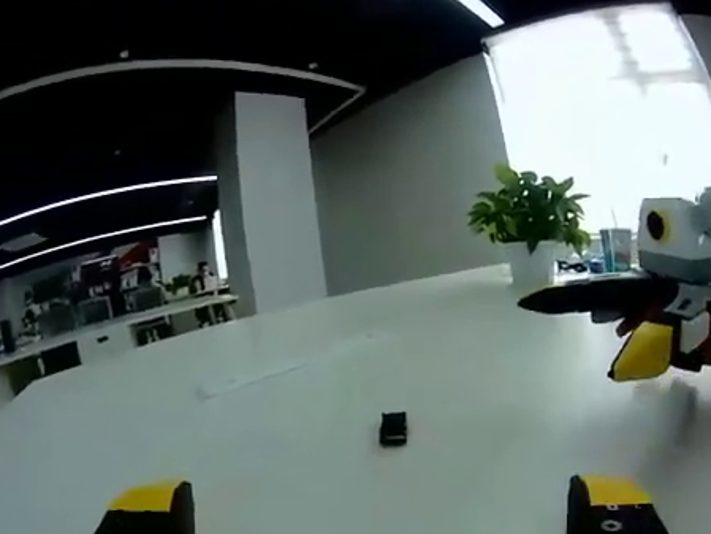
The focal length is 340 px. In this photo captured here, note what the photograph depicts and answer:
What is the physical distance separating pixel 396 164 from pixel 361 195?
0.54 meters

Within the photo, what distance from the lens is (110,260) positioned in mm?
3704

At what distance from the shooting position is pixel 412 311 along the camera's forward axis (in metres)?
0.70

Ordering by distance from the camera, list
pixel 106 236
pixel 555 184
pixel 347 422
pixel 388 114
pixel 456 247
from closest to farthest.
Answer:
pixel 347 422, pixel 555 184, pixel 456 247, pixel 388 114, pixel 106 236

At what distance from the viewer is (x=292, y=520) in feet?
0.47

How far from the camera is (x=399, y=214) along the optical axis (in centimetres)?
304.5

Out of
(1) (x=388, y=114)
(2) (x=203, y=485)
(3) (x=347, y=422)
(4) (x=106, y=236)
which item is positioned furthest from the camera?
(4) (x=106, y=236)

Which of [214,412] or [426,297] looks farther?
[426,297]

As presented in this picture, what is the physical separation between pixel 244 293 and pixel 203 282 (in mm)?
2484

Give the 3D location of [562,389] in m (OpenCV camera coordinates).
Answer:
(0.188, 0.103, 0.246)

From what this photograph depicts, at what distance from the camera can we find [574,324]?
43.9 centimetres

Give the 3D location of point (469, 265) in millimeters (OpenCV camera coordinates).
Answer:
(902, -31, 2572)

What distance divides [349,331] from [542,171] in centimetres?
220.9

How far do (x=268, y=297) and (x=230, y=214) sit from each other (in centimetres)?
80.3

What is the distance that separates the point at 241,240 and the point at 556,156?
8.119ft

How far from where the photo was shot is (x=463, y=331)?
0.49 metres

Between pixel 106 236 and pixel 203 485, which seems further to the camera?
pixel 106 236

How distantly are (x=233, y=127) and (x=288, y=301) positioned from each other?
1.57 metres

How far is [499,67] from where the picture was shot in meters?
2.20

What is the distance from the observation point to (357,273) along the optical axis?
3.59m

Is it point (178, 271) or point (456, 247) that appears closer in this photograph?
point (456, 247)

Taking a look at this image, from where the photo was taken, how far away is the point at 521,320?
0.50m

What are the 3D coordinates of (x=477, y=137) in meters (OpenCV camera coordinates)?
(0.919, -1.049, 2.370)
